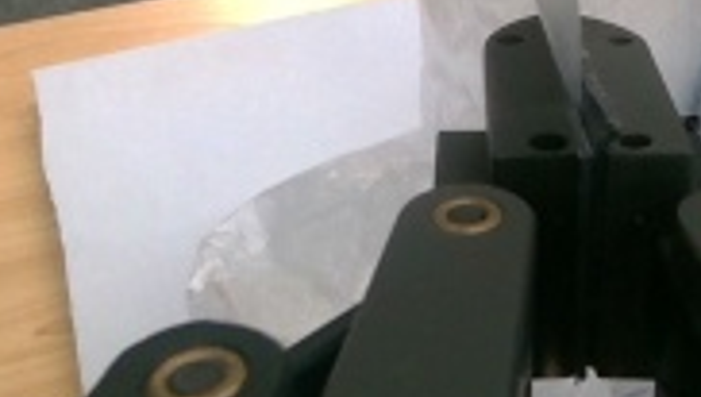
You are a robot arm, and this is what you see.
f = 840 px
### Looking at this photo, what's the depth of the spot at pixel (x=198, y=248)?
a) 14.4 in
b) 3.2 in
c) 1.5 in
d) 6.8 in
a

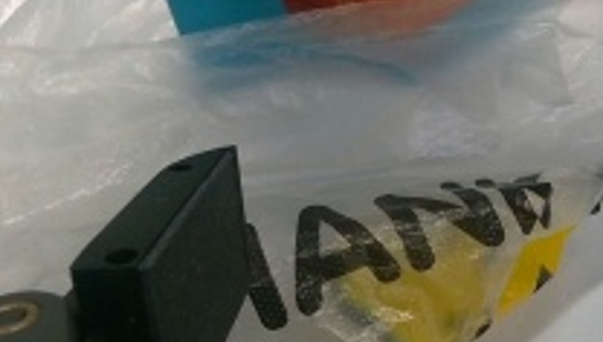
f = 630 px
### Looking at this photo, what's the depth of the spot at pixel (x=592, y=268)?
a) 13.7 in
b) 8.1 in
b

